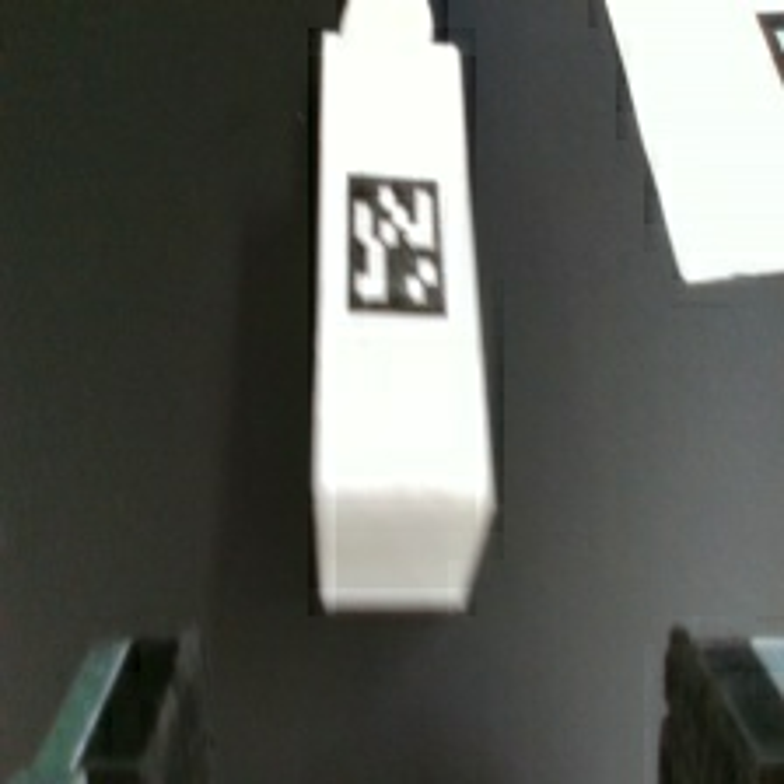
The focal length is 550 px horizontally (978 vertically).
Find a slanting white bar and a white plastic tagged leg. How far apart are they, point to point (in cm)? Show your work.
Slanting white bar: at (705, 85), depth ~ 17.7 cm
White plastic tagged leg: at (404, 495), depth ~ 9.8 cm
Offset across the image ~ 11.7 cm
Depth offset = 17.7 - 9.8 = 7.9 cm
Straight-line distance = sqrt(offset across the image**2 + depth offset**2) = sqrt(11.7**2 + 7.9**2) = 14.1 cm
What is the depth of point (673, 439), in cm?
13.8
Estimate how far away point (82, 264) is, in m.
0.139
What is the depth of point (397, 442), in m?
0.099
